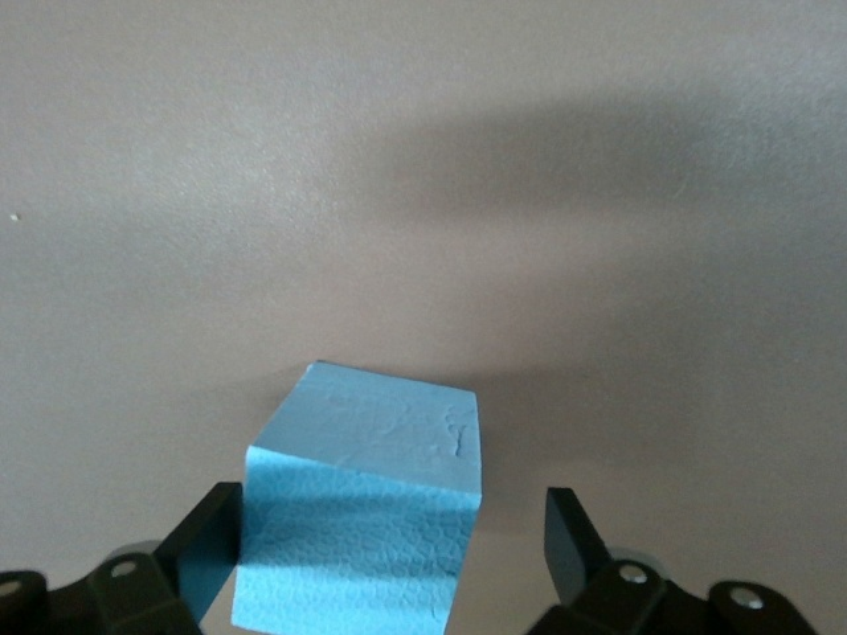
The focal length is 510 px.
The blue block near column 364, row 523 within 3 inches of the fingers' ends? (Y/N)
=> Y.
